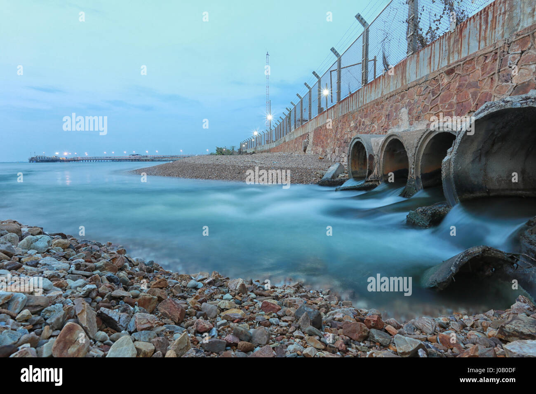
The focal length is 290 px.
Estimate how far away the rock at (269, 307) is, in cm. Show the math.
Opposite edges: (261, 303), (280, 309)
Physical size ~ 14.5 cm
Size in the image = sqrt((280 - 261)**2 + (309 - 303)**2) = 20 px
Depth = focal length * physical size / size in the image = 290 * 14.5 / 20 = 210.2 cm
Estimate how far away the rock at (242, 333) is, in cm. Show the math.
Opposite edges: (232, 334), (251, 334)
Physical size ~ 10.8 cm
Size in the image = 251 - 232 = 19 px
Depth = focal length * physical size / size in the image = 290 * 10.8 / 19 = 164.8 cm
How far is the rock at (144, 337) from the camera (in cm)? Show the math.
Opposite edges: (131, 334), (156, 337)
Physical size ~ 13.7 cm
Size in the image = sqrt((156 - 131)**2 + (337 - 334)**2) = 25 px
Depth = focal length * physical size / size in the image = 290 * 13.7 / 25 = 158.9 cm
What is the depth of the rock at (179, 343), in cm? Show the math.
Opposite edges: (165, 356), (188, 336)
Physical size ~ 16.4 cm
Size in the image = sqrt((188 - 165)**2 + (356 - 336)**2) = 30 px
Depth = focal length * physical size / size in the image = 290 * 16.4 / 30 = 158.5 cm
